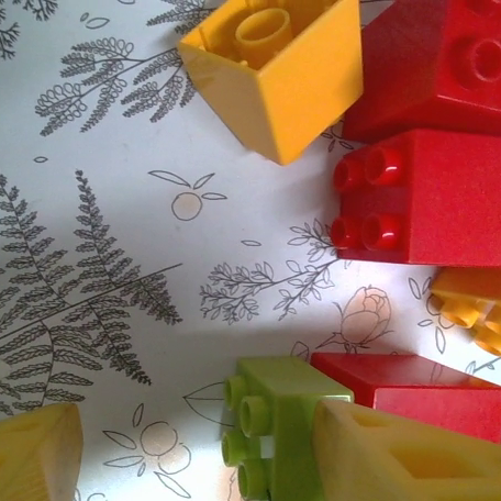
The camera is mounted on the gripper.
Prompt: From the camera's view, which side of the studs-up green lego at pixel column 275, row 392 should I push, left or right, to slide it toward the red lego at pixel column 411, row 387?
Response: left

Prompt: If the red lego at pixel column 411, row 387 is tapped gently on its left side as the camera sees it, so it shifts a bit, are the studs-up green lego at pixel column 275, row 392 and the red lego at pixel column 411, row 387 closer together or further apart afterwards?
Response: further apart

